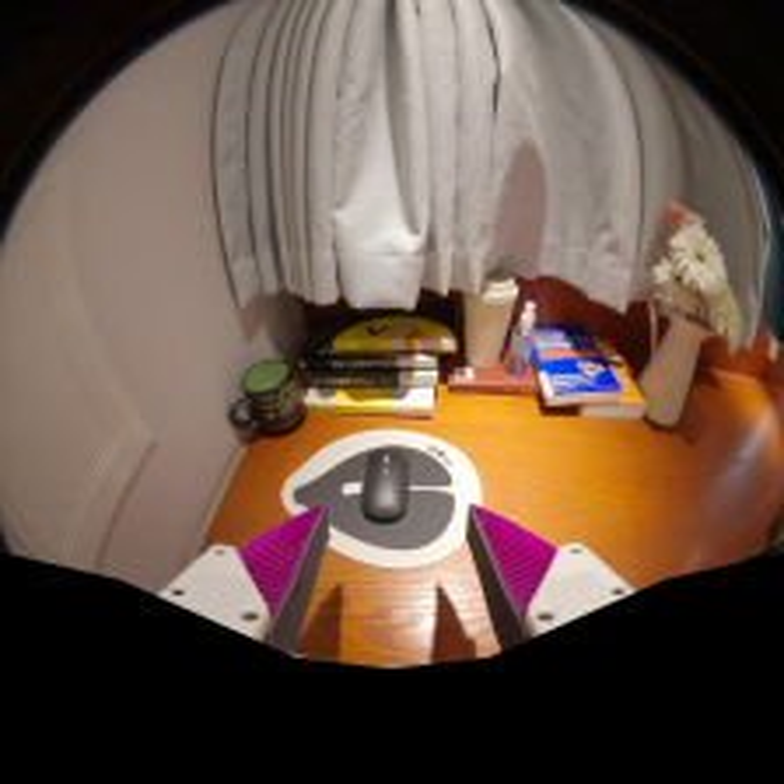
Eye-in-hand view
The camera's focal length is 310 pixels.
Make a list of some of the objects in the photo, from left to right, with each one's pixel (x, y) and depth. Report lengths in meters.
dark green mug: [274, 400], 0.427 m
book: [316, 376], 0.515 m
book: [327, 400], 0.506 m
book: [358, 330], 0.535 m
book: [369, 358], 0.502 m
black computer mouse: [386, 470], 0.383 m
gray white mouse pad: [446, 484], 0.387 m
white travel cup: [488, 313], 0.453 m
book: [495, 379], 0.508 m
clear plastic bottle: [519, 348], 0.467 m
book: [568, 362], 0.484 m
book: [631, 400], 0.416 m

